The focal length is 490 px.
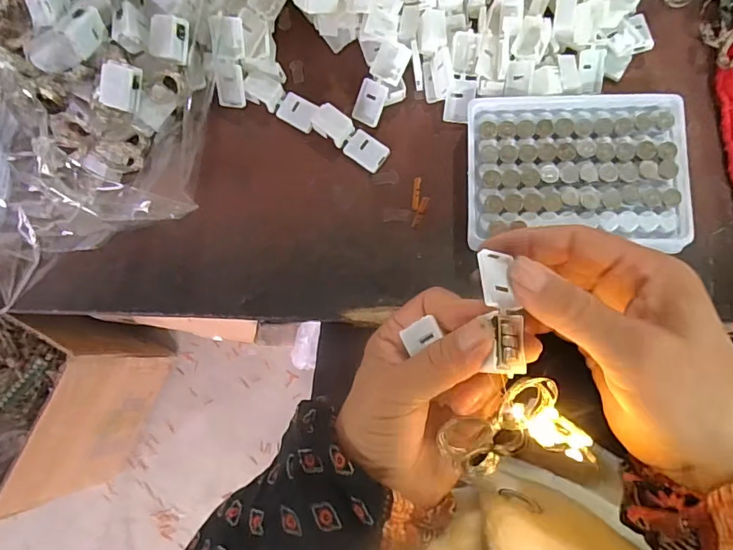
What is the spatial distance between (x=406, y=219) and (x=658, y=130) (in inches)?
6.43

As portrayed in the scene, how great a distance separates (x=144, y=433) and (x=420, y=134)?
0.982 meters

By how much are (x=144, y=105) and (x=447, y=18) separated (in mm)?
205

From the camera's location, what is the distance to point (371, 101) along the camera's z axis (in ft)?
1.088

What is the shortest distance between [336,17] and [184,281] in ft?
0.662

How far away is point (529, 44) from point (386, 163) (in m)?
0.122

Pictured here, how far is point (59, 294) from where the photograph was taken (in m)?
0.350

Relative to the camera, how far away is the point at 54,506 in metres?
1.058

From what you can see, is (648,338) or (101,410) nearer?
(648,338)

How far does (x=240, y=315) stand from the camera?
332 millimetres

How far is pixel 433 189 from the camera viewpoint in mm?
326

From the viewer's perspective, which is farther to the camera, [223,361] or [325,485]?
[223,361]

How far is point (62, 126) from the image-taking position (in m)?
0.325

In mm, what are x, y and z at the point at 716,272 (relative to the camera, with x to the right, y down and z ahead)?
(217, -1, 292)

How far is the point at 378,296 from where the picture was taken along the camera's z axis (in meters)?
0.314

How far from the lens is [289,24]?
36.2 cm

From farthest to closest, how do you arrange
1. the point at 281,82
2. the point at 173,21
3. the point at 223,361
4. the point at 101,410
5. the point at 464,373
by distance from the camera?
the point at 223,361, the point at 101,410, the point at 281,82, the point at 173,21, the point at 464,373

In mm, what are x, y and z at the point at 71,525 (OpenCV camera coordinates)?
(-613, 524, 1071)

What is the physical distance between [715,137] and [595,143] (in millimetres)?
86

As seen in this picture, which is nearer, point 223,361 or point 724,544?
point 724,544

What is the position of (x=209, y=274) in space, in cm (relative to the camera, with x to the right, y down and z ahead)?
(-10.4, -0.1, 33.7)

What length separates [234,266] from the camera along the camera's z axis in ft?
1.100

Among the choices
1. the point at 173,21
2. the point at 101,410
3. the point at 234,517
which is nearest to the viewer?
the point at 234,517
